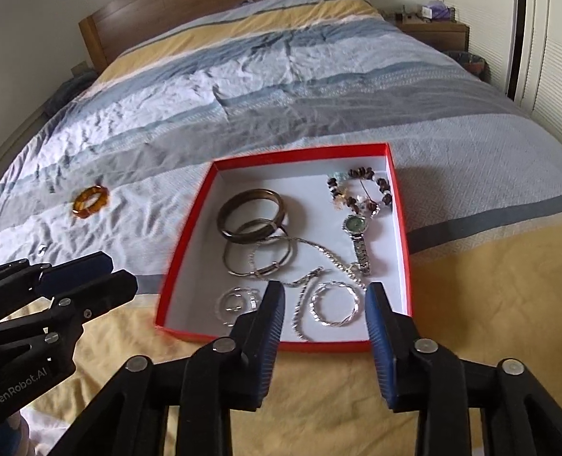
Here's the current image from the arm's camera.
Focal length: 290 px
Which is farther out, the spot at pixel [348, 452] or the spot at pixel [282, 16]? -> the spot at pixel [282, 16]
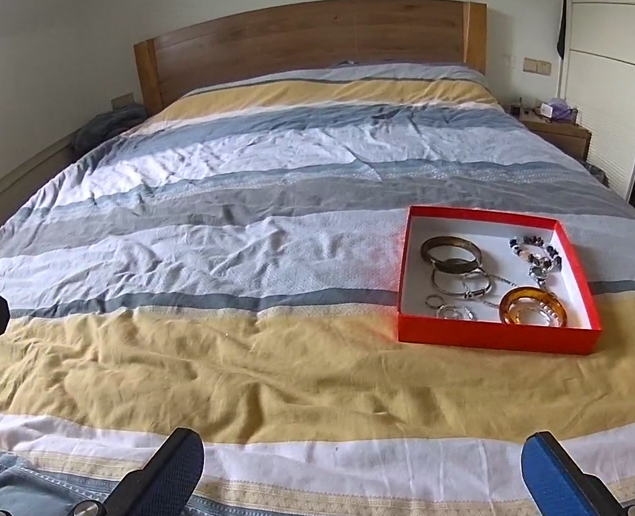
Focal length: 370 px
Which is farther out, the spot at pixel [459, 95] or the spot at pixel [43, 343]? -> the spot at pixel [459, 95]
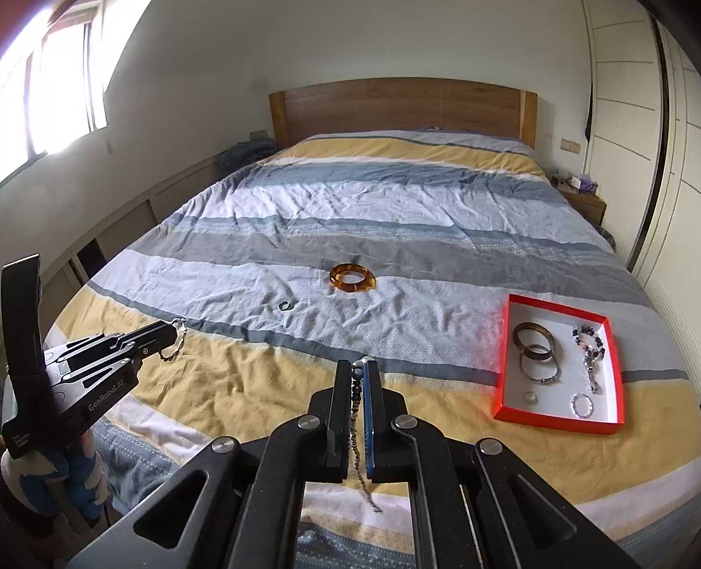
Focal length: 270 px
Which is farther out, the spot at pixel [241, 256] or the spot at pixel [322, 152]? -> the spot at pixel [322, 152]
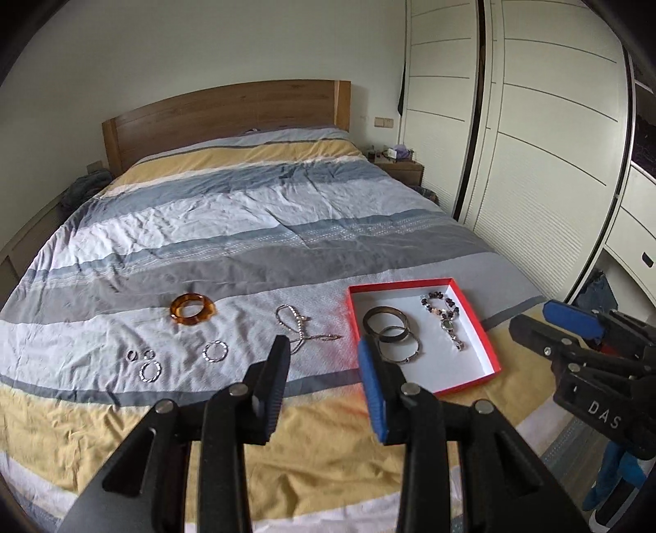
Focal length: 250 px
Which is farther out, the spot at pixel [443, 458] or the spot at pixel [265, 141]? -> the spot at pixel [265, 141]
